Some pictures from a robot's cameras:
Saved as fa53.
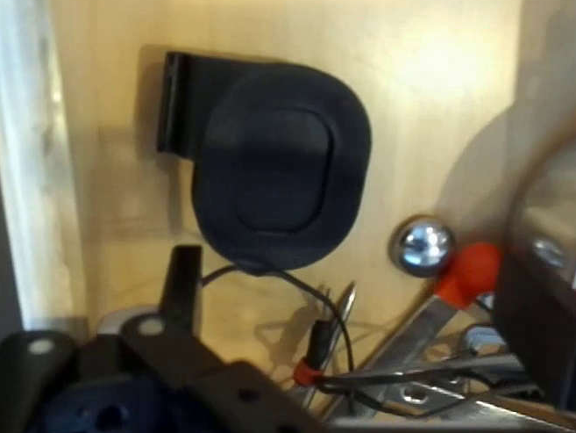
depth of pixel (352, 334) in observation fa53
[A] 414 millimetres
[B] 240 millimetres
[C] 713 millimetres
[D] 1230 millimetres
[B] 240 millimetres
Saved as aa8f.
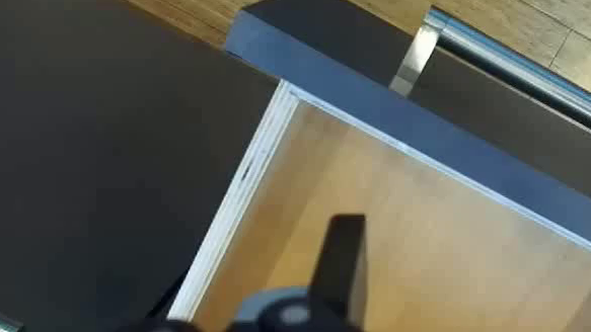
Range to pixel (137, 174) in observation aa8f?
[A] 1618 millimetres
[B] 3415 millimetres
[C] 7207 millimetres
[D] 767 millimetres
[D] 767 millimetres
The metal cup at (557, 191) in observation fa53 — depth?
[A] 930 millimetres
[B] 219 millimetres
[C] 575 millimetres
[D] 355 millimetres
[B] 219 millimetres
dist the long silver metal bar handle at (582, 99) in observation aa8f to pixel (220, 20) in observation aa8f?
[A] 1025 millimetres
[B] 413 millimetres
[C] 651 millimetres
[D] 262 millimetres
[A] 1025 millimetres
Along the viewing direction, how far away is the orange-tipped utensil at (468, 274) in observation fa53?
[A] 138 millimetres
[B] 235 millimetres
[B] 235 millimetres
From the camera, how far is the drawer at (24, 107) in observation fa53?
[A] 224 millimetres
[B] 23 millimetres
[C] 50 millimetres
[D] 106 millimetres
[D] 106 millimetres
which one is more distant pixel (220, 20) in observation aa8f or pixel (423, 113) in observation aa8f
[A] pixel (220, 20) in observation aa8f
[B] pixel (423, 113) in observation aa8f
[A] pixel (220, 20) in observation aa8f
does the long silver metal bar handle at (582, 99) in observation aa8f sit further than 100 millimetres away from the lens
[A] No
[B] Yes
[B] Yes
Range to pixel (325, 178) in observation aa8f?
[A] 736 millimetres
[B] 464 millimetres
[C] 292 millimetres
[B] 464 millimetres
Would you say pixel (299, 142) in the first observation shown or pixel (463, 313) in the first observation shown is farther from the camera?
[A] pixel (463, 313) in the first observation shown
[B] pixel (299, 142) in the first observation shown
[A] pixel (463, 313) in the first observation shown
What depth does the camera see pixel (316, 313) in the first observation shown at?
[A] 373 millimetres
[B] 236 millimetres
[B] 236 millimetres
